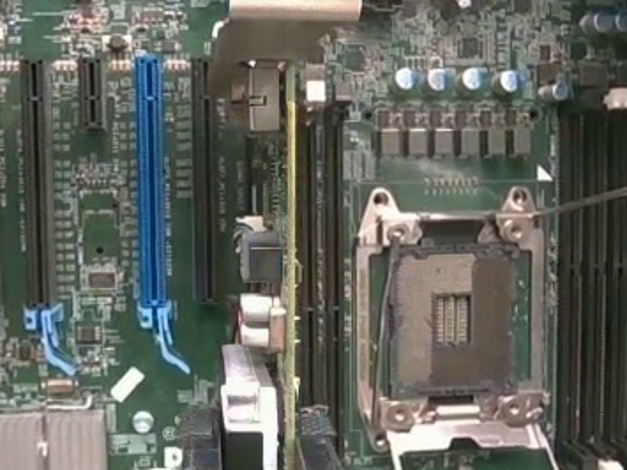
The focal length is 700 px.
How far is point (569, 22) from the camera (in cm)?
27.1
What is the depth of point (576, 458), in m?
0.265
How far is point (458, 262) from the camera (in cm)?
26.9
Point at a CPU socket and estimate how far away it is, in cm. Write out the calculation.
Position in the image: (451, 318)
Opposite edges: (448, 214), (448, 446)
Apparent size = 446 - 214 = 232 px
True size: about 8.7 cm
Distance = focal length * true size / apparent size = 700 * 8.7 / 232 = 26.2 cm
